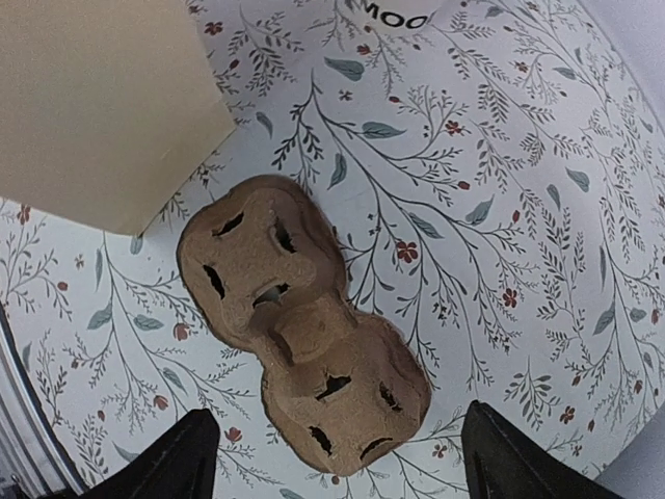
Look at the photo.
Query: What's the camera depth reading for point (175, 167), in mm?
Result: About 208 millimetres.
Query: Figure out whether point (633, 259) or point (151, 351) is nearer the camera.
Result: Pretty sure it's point (151, 351).
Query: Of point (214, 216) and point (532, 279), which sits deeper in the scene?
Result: The more distant is point (532, 279).
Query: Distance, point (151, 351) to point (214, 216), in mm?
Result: It comes to 108 millimetres.
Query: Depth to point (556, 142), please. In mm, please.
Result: The depth is 265 millimetres.
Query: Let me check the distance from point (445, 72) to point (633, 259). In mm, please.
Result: Around 254 millimetres.
